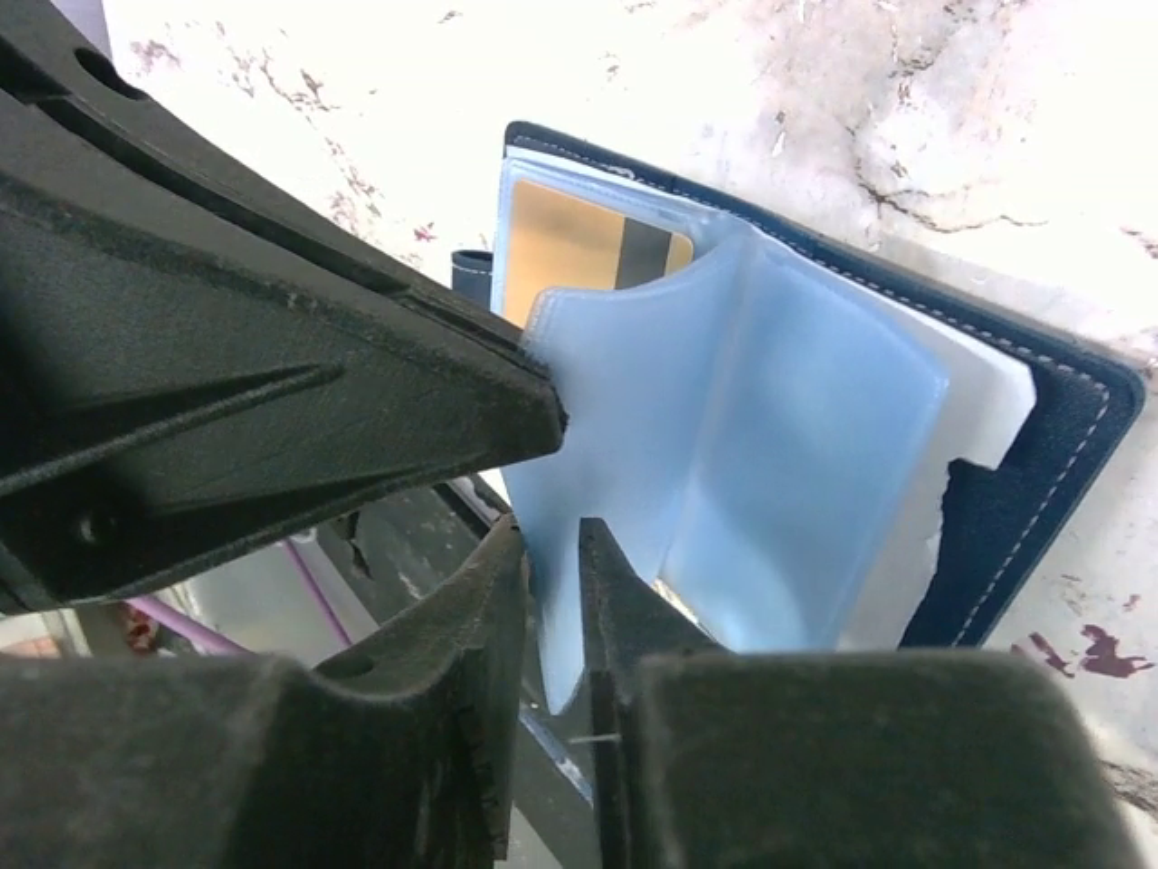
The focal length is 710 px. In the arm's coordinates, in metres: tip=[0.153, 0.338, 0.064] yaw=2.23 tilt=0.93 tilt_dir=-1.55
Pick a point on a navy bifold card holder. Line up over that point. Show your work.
Navy bifold card holder: at (1003, 515)
Where the gripper would land: (709, 465)
Offset right in the image: about 0.070 m
Offset up in the image: about 0.015 m, after correcting for the viewing angle (in raw pixels, the point is below the landing spot)
Image right, in the arm's axes = (cos(yaw), sin(yaw)) = (cos(2.23), sin(2.23)) = (-0.612, 0.790)
Image up, in the arm's axes = (-sin(yaw), cos(yaw)) = (-0.790, -0.612)
Move = offset right * image right + offset up * image up = 0.070 * (-0.612, 0.790) + 0.015 * (-0.790, -0.612) = (-0.055, 0.046) m
Target = tip + move = (0.153, 0.338) + (-0.055, 0.046) = (0.098, 0.384) m
Length of the move = sqrt((-0.055)^2 + 0.046^2) = 0.072 m
Lined up already (within 0.02 m)? 0.072 >= 0.02, so no
